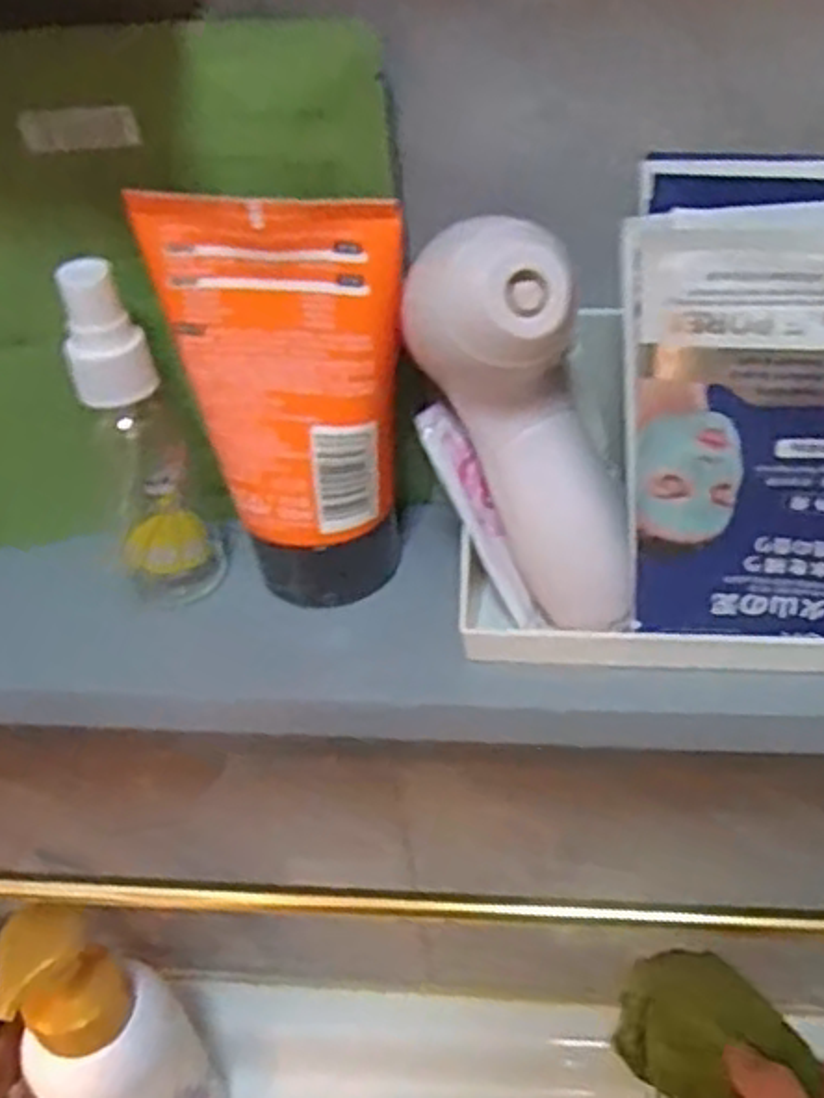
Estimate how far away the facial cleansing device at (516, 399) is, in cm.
30.0
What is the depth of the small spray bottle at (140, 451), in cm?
32.7
